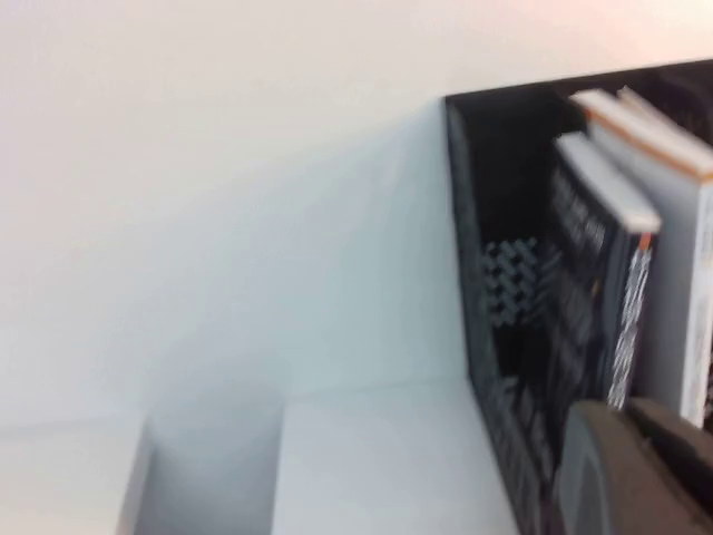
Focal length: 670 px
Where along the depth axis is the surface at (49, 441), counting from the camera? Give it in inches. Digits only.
25.3

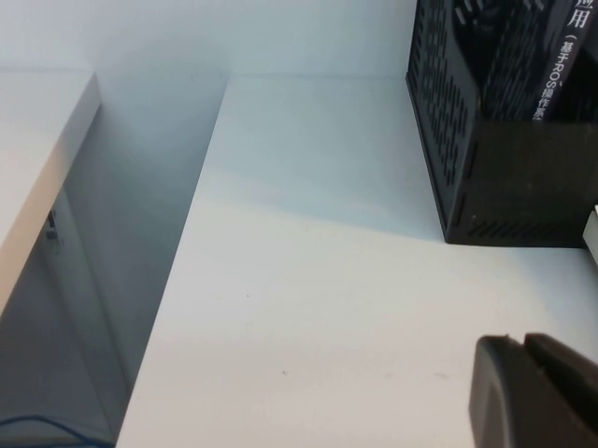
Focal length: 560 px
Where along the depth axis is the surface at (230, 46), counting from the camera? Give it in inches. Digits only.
21.8

